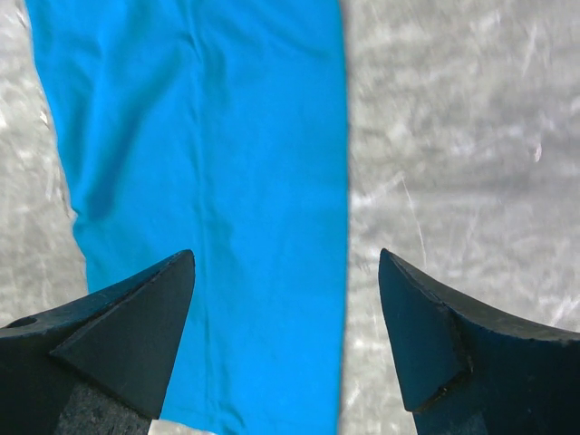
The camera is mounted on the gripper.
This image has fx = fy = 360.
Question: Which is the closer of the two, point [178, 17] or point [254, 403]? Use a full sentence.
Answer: From the camera's viewpoint, the closer of point [178, 17] and point [254, 403] is point [178, 17].

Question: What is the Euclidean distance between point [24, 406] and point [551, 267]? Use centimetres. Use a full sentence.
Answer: A straight line from point [24, 406] to point [551, 267] would be 28.6 cm long.

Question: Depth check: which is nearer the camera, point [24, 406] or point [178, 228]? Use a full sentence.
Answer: In the comparison between point [24, 406] and point [178, 228], the closer to the camera is point [24, 406].

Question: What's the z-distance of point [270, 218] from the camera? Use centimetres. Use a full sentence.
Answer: Relative to the camera, point [270, 218] sits at a depth of 25.3 cm.

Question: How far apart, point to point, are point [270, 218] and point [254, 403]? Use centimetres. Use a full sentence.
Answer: The real-world distance between point [270, 218] and point [254, 403] is approximately 16.8 cm.

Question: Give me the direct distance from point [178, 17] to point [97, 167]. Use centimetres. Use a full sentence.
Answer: Measured point to point, point [178, 17] and point [97, 167] are 11.9 cm apart.

